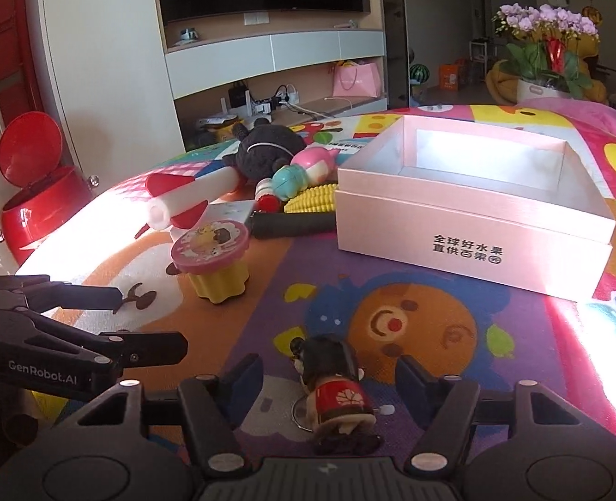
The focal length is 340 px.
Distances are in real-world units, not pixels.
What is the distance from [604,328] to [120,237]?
0.46 m

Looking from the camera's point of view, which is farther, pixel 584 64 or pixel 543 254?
pixel 584 64

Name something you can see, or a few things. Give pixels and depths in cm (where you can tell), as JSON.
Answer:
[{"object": "small doll", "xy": [337, 393], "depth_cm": 11.8}, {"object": "play mat", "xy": [415, 430]}, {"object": "open pink box", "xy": [475, 245], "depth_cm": 21.0}, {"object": "red bin", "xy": [39, 199], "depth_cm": 55.1}]

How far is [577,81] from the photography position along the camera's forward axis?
2.650 ft

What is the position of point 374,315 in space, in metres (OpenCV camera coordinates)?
(0.041, 0.040, 0.209)

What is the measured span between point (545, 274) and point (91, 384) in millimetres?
262

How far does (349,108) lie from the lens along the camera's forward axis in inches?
79.23

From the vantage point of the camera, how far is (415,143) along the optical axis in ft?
1.24

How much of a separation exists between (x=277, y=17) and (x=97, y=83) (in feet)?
3.62

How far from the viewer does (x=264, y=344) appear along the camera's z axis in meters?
0.20

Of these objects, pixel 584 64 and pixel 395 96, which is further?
pixel 395 96

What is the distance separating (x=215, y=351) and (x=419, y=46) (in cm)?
392.2

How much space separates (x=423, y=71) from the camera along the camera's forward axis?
258.1cm

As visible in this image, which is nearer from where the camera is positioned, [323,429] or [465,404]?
[465,404]

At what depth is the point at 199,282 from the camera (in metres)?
0.22

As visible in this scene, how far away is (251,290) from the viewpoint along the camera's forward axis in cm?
24.5

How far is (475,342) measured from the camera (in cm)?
17.8

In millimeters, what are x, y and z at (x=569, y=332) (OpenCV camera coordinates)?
(166, 49, 169)
